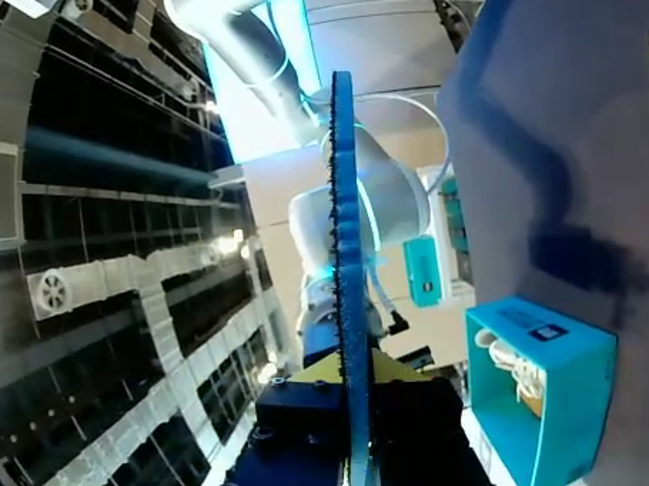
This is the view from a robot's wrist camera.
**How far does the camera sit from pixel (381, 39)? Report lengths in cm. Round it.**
Pixel (381, 39) sits about 196 cm away.

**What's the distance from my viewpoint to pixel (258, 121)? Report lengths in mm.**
The camera is 1720 mm from pixel (258, 121).

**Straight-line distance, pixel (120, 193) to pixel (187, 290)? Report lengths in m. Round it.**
Roughly 2.30 m in a straight line.

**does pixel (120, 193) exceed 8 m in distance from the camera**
no

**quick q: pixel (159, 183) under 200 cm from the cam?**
no

